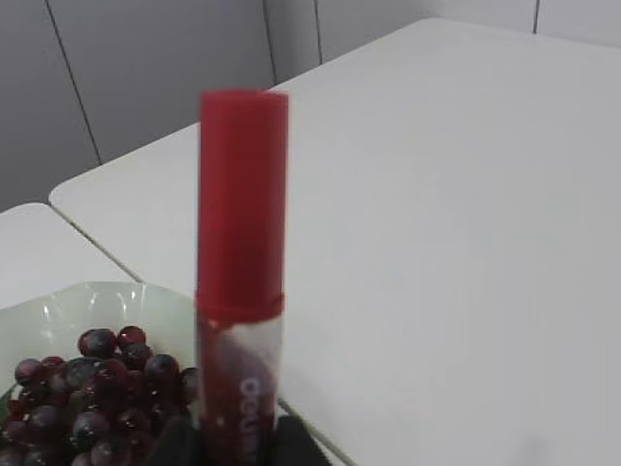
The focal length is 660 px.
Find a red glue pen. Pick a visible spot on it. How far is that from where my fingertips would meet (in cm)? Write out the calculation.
Where the fingertips would meet: pixel (231, 436), depth ≈ 12.1 cm
Red glue pen: pixel (244, 121), depth ≈ 8.5 cm
Ahead = object depth − fingertip depth = 8.5 − 12.1 = -3.6 cm
Right of the fingertips ≈ 0.2 cm
Down from the fingertips ≈ -4.8 cm
Straight-line distance = √(ahead² + right² + down²) = √((-3.6)² + 0.2² + (-4.8)²) = 6.0 cm
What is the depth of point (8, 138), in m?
0.979
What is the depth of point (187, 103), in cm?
113.1
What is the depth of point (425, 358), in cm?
42.0
